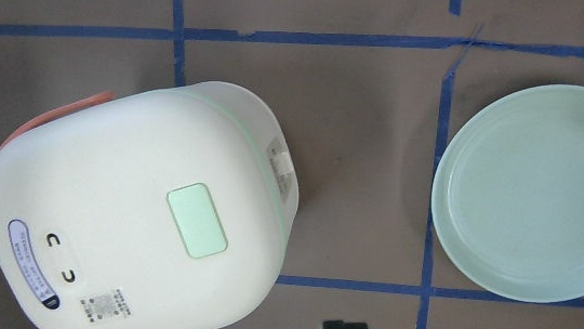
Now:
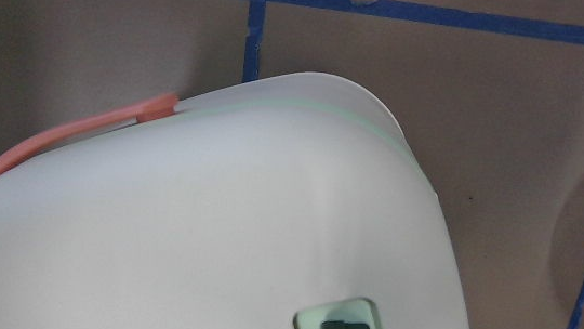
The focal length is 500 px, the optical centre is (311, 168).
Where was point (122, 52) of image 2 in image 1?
[94, 83]
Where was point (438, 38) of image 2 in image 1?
[298, 52]
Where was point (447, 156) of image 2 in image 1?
[318, 131]
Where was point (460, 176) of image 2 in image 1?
[329, 145]
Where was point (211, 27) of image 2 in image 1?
[150, 60]
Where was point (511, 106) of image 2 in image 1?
[354, 93]
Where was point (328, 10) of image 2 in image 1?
[224, 41]
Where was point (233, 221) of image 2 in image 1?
[136, 152]
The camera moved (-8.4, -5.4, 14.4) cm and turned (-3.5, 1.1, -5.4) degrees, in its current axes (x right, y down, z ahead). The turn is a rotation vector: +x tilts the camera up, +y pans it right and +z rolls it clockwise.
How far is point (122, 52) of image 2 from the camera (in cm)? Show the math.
Same point in image 1: (94, 83)
Lens distortion: small
Without the rotation = (94, 83) rotated by (3.5, -1.1, 5.4) degrees = (90, 29)
Disparity in x = 90 - 122 = -32 px
Pixels from centre = 90 - 311 = -221 px
Depth = (focal length × move right - pixels from centre × move ahead) / disparity = (500 × (-8.4) - (-221) × 14.4) / (-32) = (-4200 - (-3182.4)) / (-32) = -1017.6 / (-32) = 31.8 cm
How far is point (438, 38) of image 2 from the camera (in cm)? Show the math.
Same point in image 1: (298, 52)
Lens distortion: small
Without the rotation = (298, 52) rotated by (3.5, -1.1, 5.4) degrees = (301, 18)
Disparity in x = 301 - 438 = -137 px
Pixels from centre = 301 - 311 = -10 px
Depth = (focal length × move right - pixels from centre × move ahead) / disparity = (500 × (-8.4) - (-10) × 14.4) / (-137) = (-4200 - (-144)) / (-137) = -4056 / (-137) = 29.6 cm
